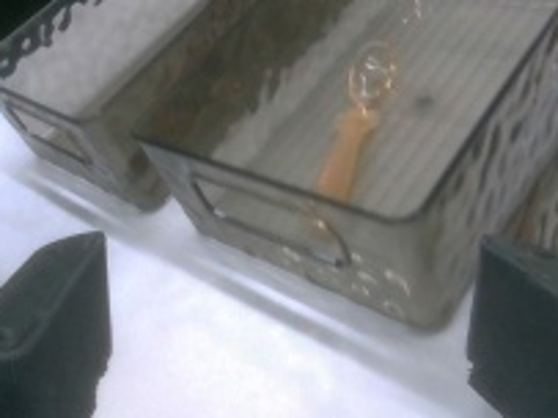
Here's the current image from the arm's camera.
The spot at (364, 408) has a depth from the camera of 0.240 m.
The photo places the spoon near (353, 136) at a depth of 0.332 m.
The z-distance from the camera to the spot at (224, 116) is 0.329 m.
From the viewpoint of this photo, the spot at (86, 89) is 0.461 m away.
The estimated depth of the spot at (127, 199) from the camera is 0.359 m.
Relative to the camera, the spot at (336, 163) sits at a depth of 0.322 m.
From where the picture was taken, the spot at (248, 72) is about 0.336 m away.
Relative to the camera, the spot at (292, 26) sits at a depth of 0.357 m.
